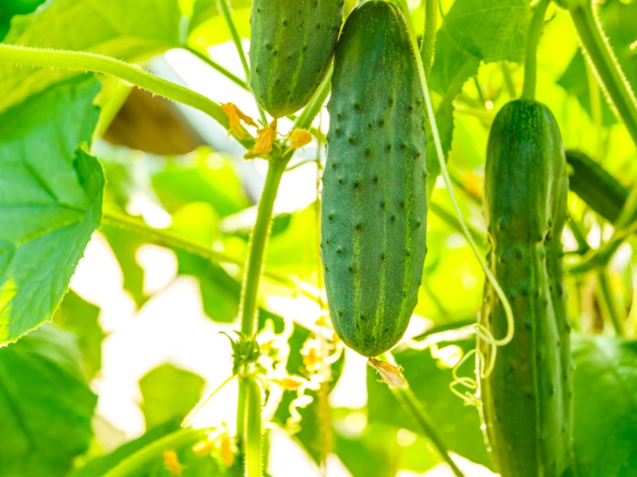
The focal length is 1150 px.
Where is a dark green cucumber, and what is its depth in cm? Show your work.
Location: (595, 186)
Opposite edges: (566, 151), (619, 215)
Size in the image = √((619 − 566)² + (215 − 151)²) = 83 px
Physical size ≈ 3.6 cm
Distance = focal length × physical size / size in the image = 1150 × 3.6 / 83 = 49.9 cm
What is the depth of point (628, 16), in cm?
52.1
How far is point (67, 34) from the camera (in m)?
0.511
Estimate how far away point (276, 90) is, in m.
0.387
